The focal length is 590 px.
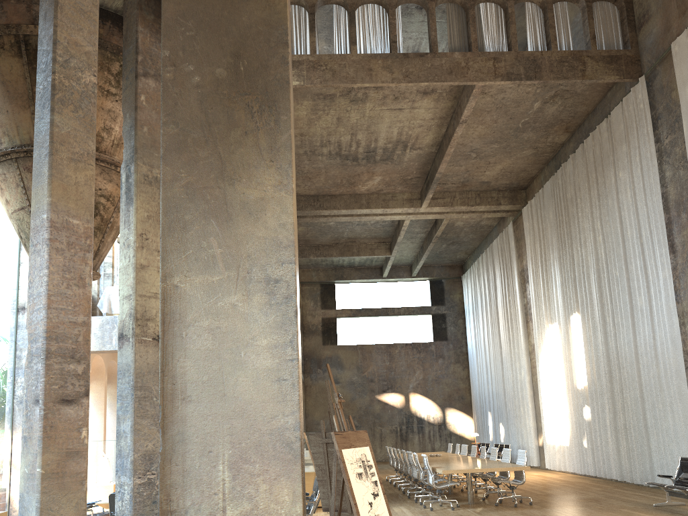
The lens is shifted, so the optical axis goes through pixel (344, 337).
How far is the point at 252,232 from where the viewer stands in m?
4.83

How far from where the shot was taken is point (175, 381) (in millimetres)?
4616

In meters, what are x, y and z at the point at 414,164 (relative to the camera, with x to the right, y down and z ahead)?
(2.14, -5.22, 17.82)

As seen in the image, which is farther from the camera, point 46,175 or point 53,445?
point 46,175

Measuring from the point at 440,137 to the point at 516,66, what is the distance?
364cm

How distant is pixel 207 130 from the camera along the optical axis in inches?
195

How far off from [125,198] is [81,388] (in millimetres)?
2778

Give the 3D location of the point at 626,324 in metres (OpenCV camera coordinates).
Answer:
(6.47, -0.31, 13.51)

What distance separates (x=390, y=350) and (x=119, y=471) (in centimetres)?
2339

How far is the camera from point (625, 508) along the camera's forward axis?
10.2 meters

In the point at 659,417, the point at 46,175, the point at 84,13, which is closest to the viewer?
the point at 46,175

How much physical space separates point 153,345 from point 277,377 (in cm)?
187

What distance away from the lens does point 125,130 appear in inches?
245

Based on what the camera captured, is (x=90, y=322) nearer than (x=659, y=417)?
Yes

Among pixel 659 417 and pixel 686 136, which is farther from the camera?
pixel 659 417

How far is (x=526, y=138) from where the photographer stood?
16.5m

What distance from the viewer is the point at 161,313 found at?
470 centimetres

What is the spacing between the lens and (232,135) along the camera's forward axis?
4.95 m

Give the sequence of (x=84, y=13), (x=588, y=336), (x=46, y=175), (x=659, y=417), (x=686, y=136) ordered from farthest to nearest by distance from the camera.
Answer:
1. (x=588, y=336)
2. (x=659, y=417)
3. (x=686, y=136)
4. (x=84, y=13)
5. (x=46, y=175)

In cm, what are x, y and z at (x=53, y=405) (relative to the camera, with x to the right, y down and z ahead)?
(-190, 44, 386)

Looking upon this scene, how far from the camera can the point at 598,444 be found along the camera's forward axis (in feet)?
49.5

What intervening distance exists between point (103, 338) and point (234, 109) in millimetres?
8154

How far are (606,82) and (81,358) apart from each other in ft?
46.3
